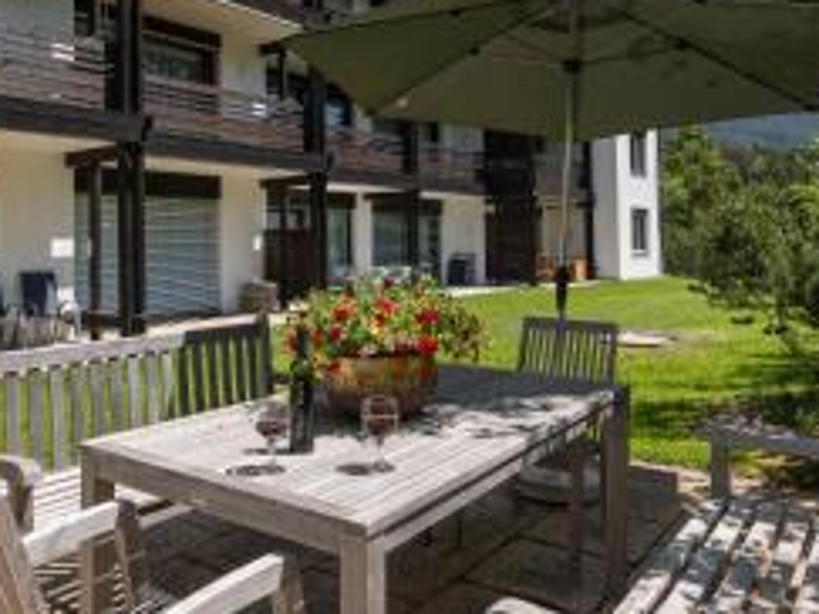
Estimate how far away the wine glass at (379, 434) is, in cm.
239.8
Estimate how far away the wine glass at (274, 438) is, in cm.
262.1
